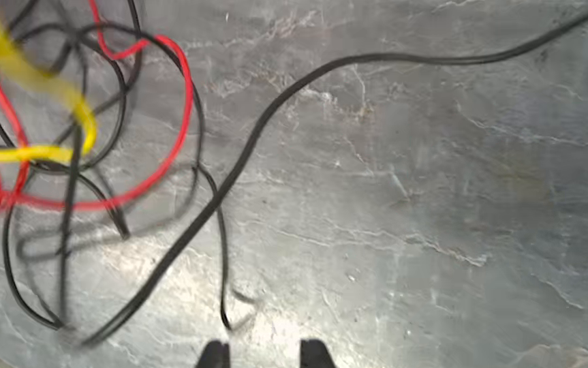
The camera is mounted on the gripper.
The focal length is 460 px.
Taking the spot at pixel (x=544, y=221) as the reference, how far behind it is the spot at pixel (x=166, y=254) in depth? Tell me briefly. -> 0.04 m farther.
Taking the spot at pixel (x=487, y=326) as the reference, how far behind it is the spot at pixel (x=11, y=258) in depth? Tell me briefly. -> 0.05 m farther.
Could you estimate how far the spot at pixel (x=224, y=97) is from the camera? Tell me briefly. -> Roughly 0.24 m.
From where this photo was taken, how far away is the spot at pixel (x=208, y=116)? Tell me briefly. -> 0.24 m from the camera.
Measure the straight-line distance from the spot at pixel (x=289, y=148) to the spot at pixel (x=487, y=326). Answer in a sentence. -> I'd say 0.11 m.
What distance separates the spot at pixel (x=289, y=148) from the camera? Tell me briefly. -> 0.23 m, roughly.
